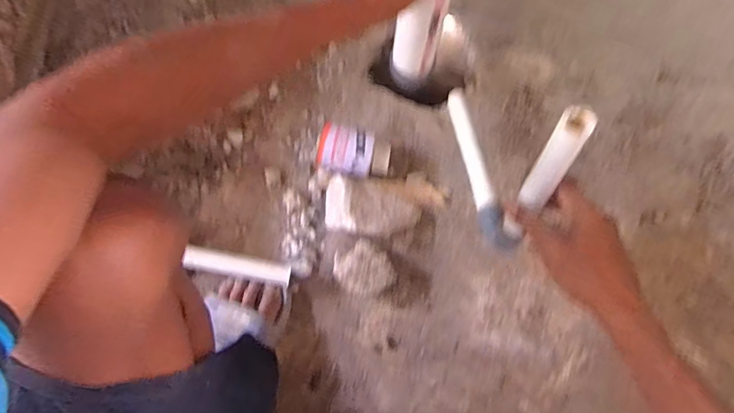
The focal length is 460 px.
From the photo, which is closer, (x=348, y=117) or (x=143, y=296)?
(x=143, y=296)

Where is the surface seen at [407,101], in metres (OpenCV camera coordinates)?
(0.064, -0.166, 0.731)

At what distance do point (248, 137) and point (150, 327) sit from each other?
487 millimetres

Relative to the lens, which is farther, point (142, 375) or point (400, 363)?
point (400, 363)

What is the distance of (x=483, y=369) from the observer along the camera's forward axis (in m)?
0.651

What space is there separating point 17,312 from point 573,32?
645 millimetres

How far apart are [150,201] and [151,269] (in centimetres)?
4.2

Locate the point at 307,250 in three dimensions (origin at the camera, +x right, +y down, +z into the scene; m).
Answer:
(-0.089, 0.066, 0.687)

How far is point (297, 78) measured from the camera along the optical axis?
28.54 inches

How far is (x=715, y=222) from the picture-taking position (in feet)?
2.284

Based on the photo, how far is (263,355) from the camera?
0.463 m

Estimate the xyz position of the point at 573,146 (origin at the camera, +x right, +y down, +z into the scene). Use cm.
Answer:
(16.8, -4.9, 37.5)

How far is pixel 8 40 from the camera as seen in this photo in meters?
0.552

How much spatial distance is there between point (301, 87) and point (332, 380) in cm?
44.3

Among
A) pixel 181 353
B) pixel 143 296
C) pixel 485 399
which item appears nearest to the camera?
pixel 143 296

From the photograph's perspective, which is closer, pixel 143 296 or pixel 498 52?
pixel 143 296

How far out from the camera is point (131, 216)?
255 mm

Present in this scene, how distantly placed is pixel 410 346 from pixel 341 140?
0.310 m

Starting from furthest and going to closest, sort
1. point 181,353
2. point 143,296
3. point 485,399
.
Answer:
point 485,399 → point 181,353 → point 143,296

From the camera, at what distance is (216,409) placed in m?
0.407

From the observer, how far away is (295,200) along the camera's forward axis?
699mm

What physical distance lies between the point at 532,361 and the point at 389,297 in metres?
0.221

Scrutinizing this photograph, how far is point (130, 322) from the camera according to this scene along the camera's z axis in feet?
0.844
